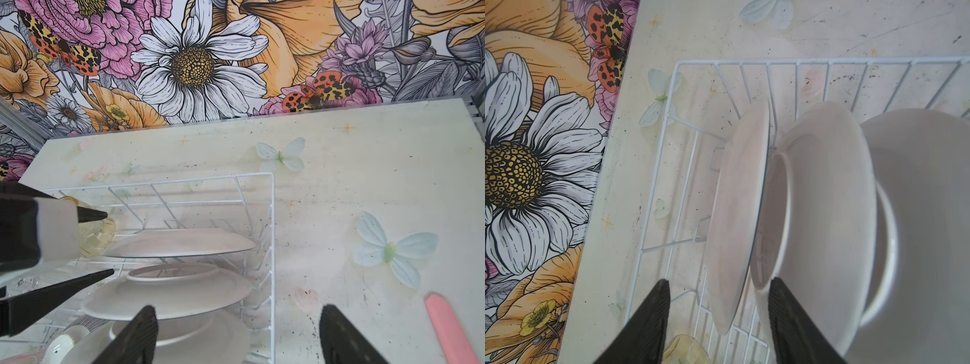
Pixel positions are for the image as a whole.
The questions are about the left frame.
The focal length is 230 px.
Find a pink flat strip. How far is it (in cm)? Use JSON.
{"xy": [449, 335], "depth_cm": 26.6}
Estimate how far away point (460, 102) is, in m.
0.43
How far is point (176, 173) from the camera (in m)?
0.53
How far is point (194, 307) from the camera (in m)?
0.21
